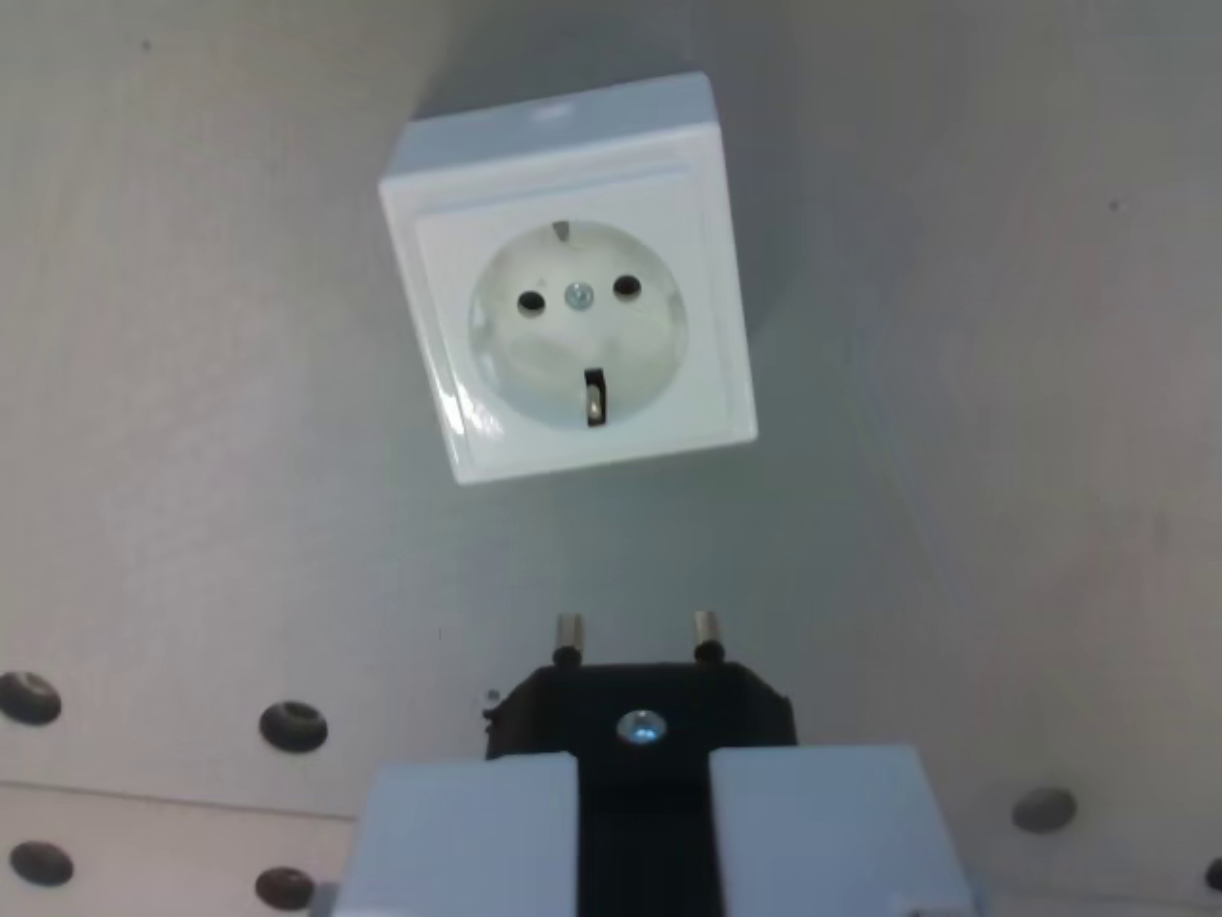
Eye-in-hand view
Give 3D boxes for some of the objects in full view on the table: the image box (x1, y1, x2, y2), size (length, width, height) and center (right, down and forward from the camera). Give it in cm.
- white power socket: [382, 75, 756, 483]; [6.1, 5.8, 5.2]; [-0.6, -3.8, 23.2] cm

